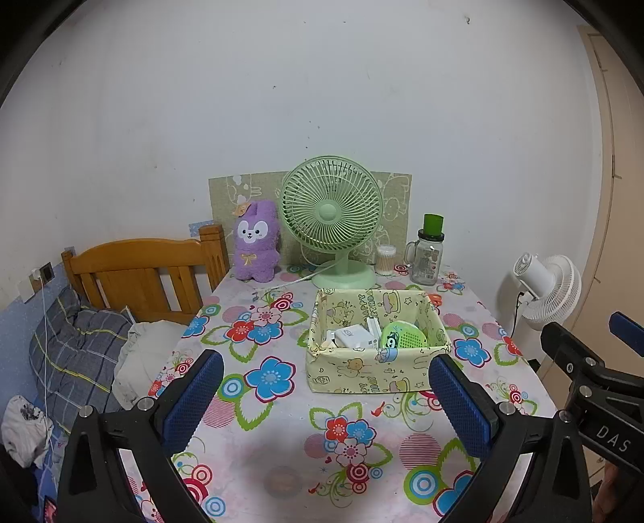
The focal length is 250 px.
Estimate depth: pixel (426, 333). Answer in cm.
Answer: 38.0
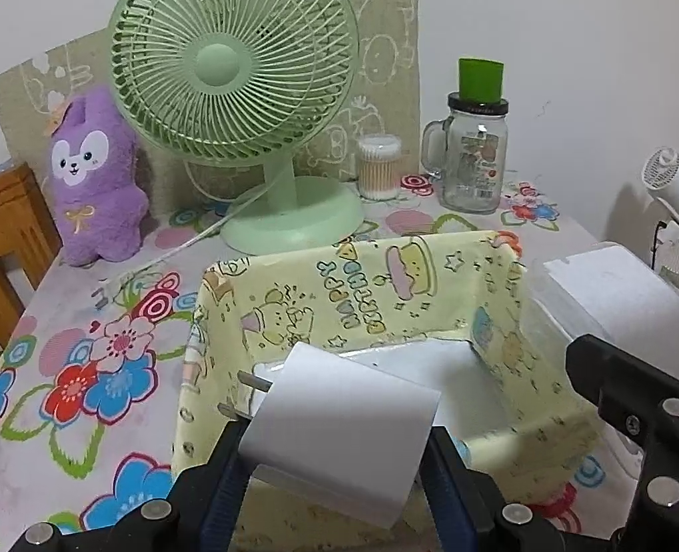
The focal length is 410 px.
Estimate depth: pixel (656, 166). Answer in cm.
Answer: 53.7
